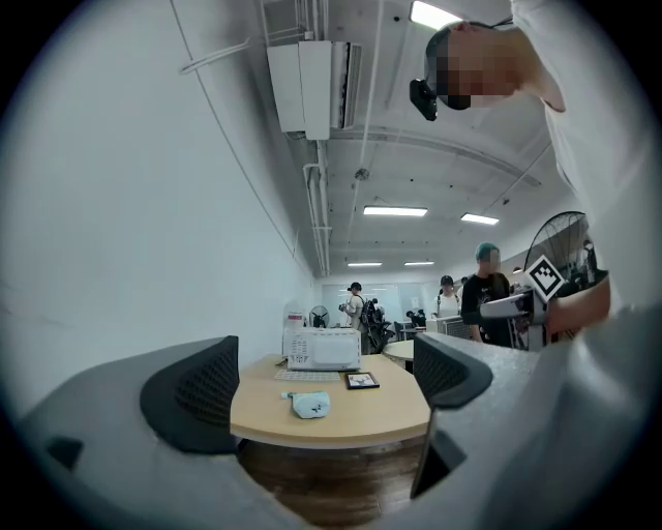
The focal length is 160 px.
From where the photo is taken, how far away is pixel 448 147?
1.88 metres

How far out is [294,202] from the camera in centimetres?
285.4

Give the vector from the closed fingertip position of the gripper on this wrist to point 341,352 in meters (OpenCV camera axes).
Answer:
(0.057, 0.506, 0.772)

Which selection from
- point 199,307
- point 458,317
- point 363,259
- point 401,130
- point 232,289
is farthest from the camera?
point 363,259

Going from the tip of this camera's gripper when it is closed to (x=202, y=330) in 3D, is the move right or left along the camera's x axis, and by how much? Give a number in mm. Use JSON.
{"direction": "left", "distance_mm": 710}

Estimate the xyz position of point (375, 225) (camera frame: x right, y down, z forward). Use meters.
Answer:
(1.374, -1.128, 4.635)

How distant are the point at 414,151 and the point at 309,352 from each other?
3.30 metres

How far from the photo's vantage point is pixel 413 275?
5.79m

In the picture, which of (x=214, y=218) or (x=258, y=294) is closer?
(x=214, y=218)

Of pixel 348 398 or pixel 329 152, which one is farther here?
pixel 329 152

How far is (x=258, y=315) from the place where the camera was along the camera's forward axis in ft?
4.54

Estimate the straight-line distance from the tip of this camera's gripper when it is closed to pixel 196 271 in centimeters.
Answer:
90.4

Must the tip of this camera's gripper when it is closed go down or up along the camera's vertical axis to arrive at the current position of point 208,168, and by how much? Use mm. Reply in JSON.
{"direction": "up", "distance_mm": 593}

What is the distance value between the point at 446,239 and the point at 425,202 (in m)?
2.64

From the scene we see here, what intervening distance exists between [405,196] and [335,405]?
4.03m

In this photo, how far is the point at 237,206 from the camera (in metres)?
1.04

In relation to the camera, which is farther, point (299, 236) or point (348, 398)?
point (299, 236)

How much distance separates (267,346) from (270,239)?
1.21 m

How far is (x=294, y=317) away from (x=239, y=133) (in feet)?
7.25

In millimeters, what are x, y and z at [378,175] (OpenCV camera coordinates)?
(950, -1756, 2872)

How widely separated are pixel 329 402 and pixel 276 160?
2.40 meters

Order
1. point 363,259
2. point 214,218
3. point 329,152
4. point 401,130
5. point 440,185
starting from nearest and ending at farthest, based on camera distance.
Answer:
point 214,218
point 401,130
point 329,152
point 440,185
point 363,259

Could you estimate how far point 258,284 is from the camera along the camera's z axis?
4.661ft

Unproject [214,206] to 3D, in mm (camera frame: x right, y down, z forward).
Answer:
(-704, -334, 788)

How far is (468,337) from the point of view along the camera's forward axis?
3.609ft

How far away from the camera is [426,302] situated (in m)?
5.40

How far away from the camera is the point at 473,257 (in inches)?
167.29
